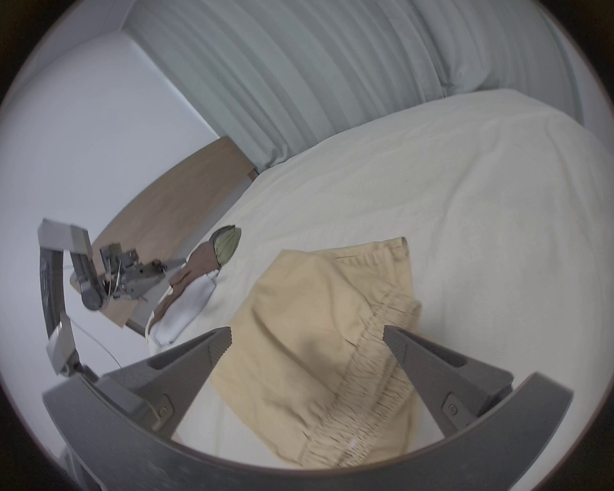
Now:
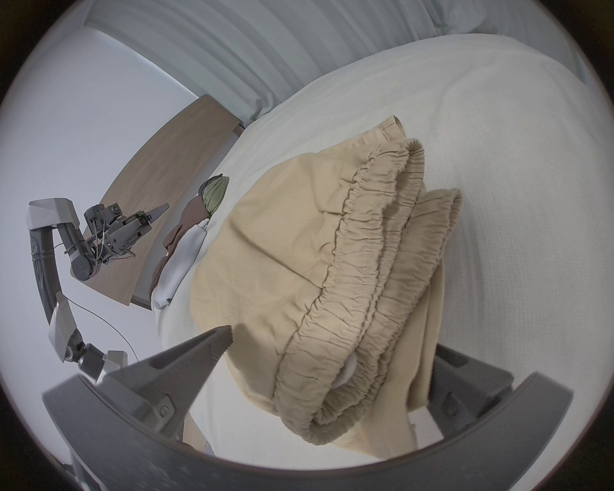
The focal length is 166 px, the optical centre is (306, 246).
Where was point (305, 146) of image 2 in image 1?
[319, 231]
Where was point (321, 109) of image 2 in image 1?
[335, 185]
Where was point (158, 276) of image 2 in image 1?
[161, 313]
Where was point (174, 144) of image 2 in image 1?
[191, 180]
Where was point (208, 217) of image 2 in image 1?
[218, 268]
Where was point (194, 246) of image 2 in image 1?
[202, 296]
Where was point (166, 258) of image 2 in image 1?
[171, 298]
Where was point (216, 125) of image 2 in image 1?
[232, 168]
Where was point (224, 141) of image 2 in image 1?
[238, 184]
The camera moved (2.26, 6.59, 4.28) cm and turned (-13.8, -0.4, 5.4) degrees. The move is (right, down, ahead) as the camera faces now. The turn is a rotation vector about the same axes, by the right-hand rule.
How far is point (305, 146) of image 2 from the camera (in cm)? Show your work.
In image 1: (319, 231)
Lens distortion: too large to triangulate
Estimated depth ≈ 26.4 cm
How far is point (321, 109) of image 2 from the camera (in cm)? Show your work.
In image 1: (335, 185)
Lens distortion: too large to triangulate
Estimated depth ≈ 33.6 cm
